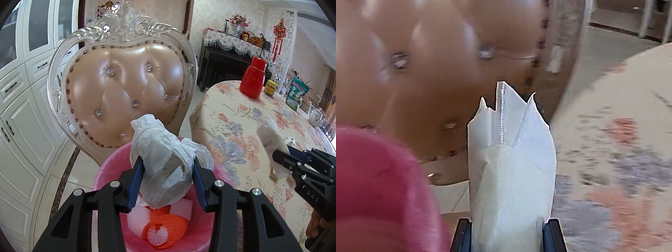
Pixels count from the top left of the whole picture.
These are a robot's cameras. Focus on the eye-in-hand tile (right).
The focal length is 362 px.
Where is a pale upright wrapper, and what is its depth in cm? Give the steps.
Location: (510, 190)
Edges: (470, 218), (547, 220)
Apparent size = sqrt((547 - 470)^2 + (220 - 218)^2) = 77 px
True size: about 2.6 cm
Distance = focal length * true size / apparent size = 362 * 2.6 / 77 = 12.2 cm
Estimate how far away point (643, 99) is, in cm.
43.6
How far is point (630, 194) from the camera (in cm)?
31.6
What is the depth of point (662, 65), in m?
0.51
